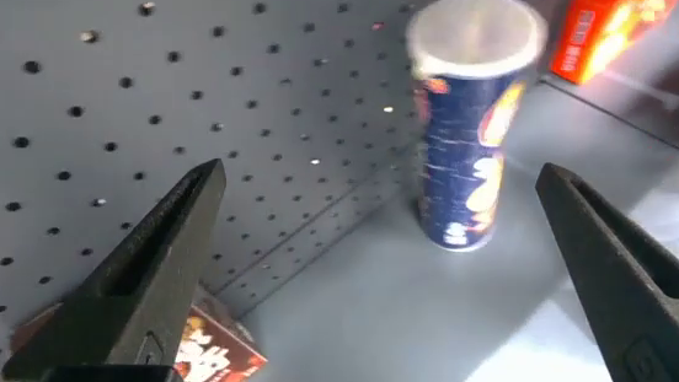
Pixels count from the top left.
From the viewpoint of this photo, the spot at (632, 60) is 44 centimetres away.
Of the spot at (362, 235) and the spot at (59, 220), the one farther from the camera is the spot at (362, 235).
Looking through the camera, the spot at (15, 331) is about 24 centimetres away.
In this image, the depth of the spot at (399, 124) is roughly 35 centimetres.
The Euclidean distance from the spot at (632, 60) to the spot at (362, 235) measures 36 centimetres.
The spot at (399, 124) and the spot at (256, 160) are 13 centimetres apart.
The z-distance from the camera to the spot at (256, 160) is 27 centimetres.
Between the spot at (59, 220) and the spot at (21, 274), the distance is 4 centimetres.
